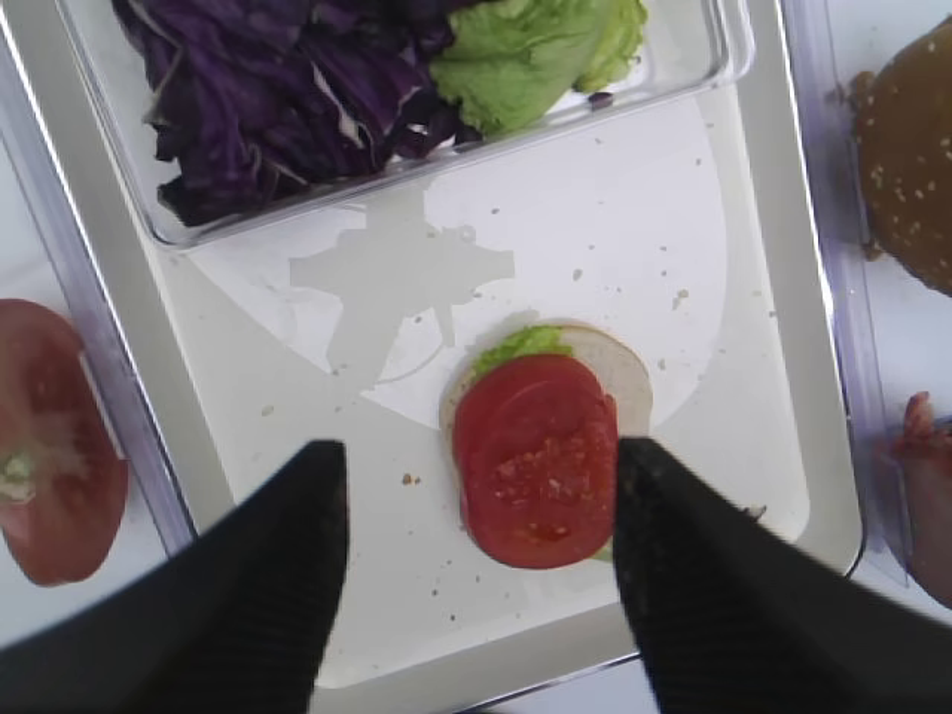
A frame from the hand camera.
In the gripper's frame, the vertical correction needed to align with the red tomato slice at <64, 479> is 7 cm down.
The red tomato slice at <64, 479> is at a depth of 24 cm.
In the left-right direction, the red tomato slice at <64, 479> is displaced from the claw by 14 cm to the left.
